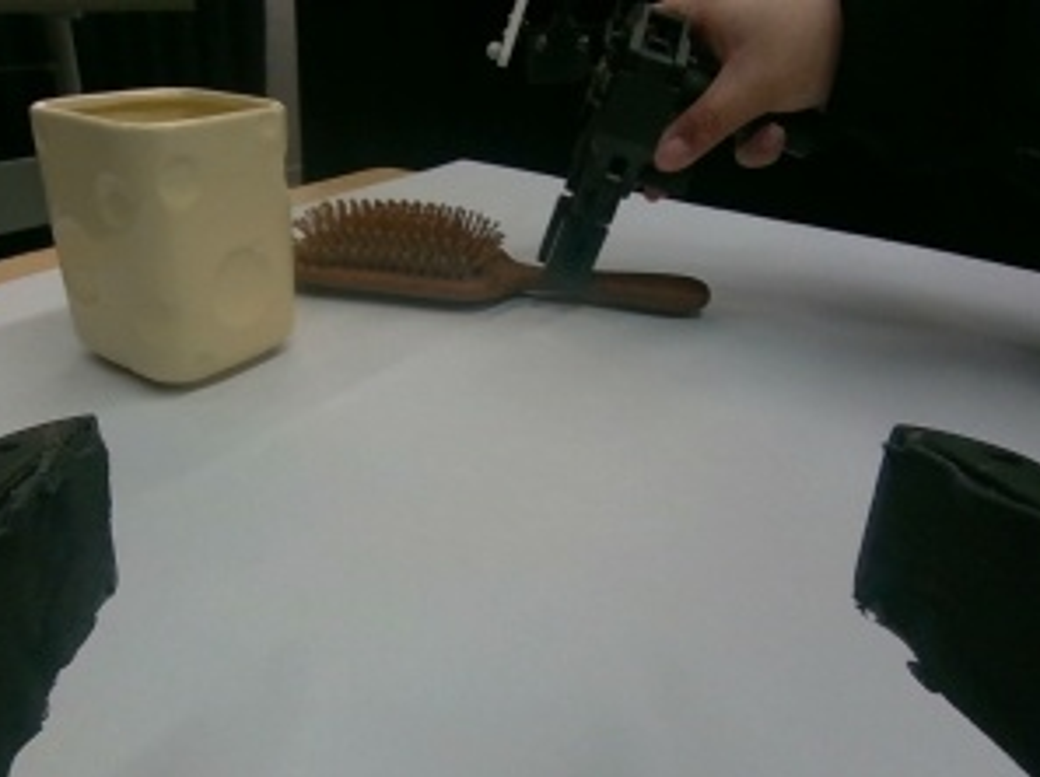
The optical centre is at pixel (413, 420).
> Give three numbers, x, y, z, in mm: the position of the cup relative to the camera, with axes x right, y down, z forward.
(-91, -95, 276)
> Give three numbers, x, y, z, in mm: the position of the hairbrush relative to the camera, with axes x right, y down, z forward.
(-12, -90, 403)
